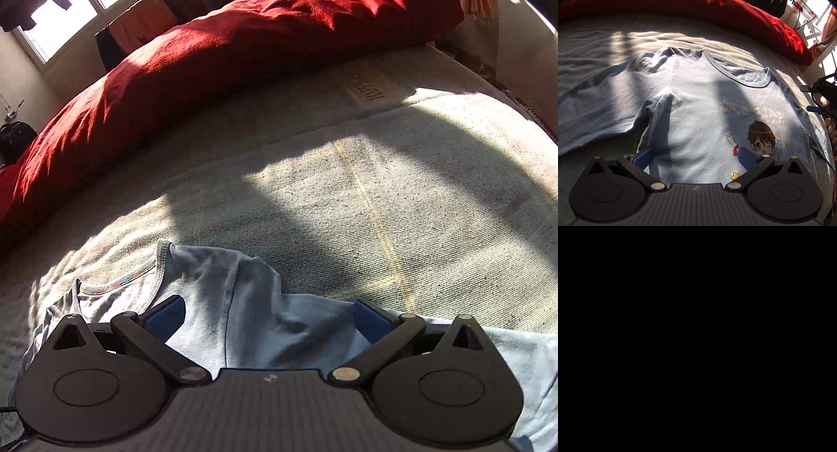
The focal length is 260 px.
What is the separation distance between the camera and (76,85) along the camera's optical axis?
4.367 feet

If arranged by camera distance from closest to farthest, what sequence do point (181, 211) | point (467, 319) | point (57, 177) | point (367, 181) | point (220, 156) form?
point (467, 319) < point (367, 181) < point (181, 211) < point (220, 156) < point (57, 177)

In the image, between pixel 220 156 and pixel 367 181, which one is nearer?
pixel 367 181

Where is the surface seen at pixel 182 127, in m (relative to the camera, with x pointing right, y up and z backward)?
(-0.144, 0.185, -0.387)

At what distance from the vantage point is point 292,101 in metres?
0.326

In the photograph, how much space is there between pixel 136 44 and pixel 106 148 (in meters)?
1.200

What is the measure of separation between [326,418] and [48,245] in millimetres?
626

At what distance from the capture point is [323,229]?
0.688 feet

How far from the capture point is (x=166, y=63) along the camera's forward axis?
326mm

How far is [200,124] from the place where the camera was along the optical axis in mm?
371

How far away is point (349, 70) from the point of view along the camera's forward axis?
33.1 centimetres

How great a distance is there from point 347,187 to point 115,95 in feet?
1.403

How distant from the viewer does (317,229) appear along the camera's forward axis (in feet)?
0.692

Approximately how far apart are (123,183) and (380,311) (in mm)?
419

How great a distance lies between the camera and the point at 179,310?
0.123 m

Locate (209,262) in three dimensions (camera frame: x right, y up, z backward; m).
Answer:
(-0.051, -0.020, -0.219)

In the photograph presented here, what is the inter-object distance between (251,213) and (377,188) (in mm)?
118

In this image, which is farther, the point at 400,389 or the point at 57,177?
the point at 57,177

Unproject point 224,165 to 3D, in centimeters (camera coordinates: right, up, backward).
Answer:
(-5.3, 8.8, -29.6)

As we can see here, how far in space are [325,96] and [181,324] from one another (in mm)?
326

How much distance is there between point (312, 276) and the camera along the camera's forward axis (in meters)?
0.192

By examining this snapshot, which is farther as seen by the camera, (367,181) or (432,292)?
(367,181)

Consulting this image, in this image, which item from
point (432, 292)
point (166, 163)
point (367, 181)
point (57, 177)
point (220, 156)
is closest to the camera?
point (432, 292)
